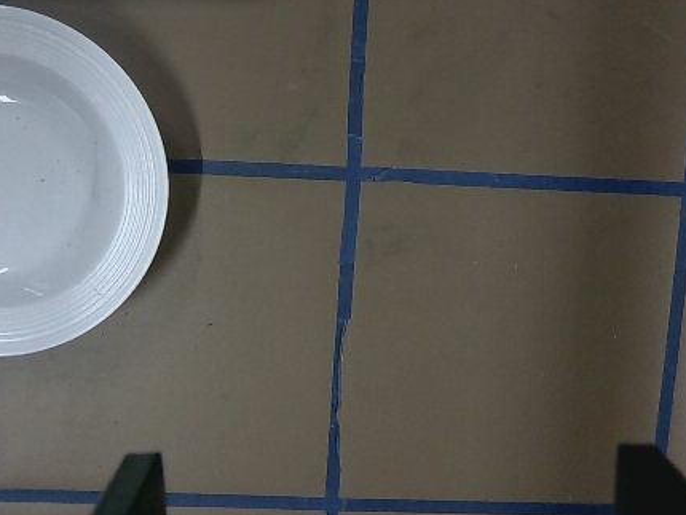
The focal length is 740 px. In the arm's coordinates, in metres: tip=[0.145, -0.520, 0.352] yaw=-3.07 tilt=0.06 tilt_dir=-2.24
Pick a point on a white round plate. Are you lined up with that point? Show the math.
White round plate: at (144, 180)
Going straight down, the gripper lands at: (330, 256)
Gap right in the image ≈ -0.119 m
Gap up in the image ≈ 0.056 m
Image right, in the arm's axes = (cos(yaw), sin(yaw)) = (cos(-3.07), sin(-3.07)) = (-0.997, -0.072)
Image up, in the arm's axes = (-sin(yaw), cos(yaw)) = (0.072, -0.997)
Move = gap right × image right + gap up × image up = -0.119 × (-0.997, -0.072) + 0.056 × (0.072, -0.997) = (0.123, -0.047) m
Target = tip + move = (0.145, -0.520) + (0.123, -0.047) = (0.268, -0.567) m
Distance to move = √(0.123² + (-0.047)²) = 0.132 m
Lined up (within 0.02 m)? 0.132 ≥ 0.02, so no
